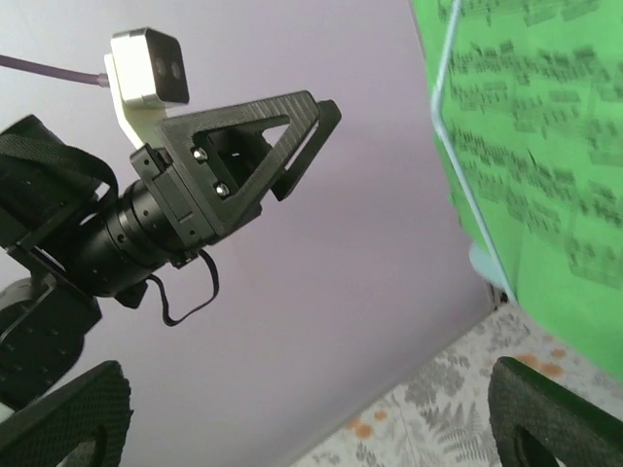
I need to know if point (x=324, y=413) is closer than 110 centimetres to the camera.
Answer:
yes
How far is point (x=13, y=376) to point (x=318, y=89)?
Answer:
About 52.7 centimetres, straight-line.
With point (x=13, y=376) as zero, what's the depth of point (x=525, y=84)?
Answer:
That's about -7.8 centimetres.
